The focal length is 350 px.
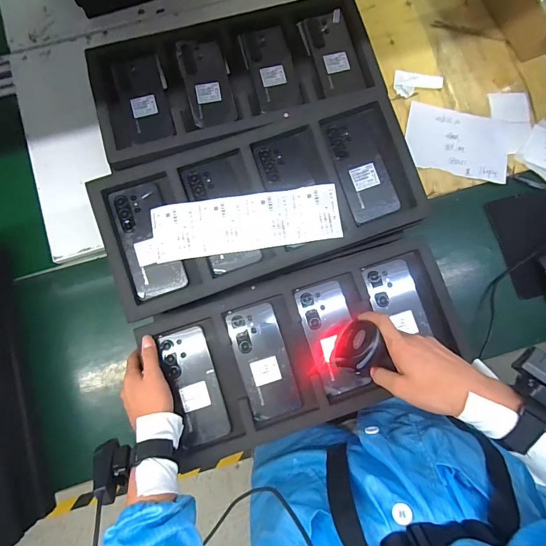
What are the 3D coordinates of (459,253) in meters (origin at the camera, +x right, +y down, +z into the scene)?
(0.371, -0.038, 0.698)

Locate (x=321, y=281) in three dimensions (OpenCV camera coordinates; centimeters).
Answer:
(7.8, 1.4, 56.1)

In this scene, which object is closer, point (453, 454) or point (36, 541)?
point (453, 454)

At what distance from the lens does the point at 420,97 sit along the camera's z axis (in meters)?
0.741

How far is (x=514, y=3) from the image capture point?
74.2 centimetres

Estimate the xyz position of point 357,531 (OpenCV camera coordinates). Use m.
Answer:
(0.088, 0.269, 0.364)

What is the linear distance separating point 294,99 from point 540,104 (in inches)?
22.01

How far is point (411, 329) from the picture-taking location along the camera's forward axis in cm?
55.1

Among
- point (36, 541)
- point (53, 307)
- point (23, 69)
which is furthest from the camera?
point (36, 541)

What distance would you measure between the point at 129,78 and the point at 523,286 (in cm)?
82.4

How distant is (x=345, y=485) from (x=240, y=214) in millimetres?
381

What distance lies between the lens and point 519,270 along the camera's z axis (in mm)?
689

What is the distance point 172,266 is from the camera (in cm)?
52.5

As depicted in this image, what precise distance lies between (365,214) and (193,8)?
2.047 ft

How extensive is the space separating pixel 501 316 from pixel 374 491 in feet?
1.454

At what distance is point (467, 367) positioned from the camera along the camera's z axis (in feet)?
1.287

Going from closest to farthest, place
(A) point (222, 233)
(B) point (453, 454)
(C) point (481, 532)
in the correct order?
(C) point (481, 532), (B) point (453, 454), (A) point (222, 233)

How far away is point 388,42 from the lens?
76.3 cm

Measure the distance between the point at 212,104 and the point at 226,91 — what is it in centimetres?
3.4

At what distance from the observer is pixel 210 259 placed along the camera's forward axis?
52.8 centimetres

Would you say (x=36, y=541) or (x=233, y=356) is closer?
(x=233, y=356)

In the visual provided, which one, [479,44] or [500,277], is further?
[479,44]

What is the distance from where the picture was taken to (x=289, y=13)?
0.623 meters
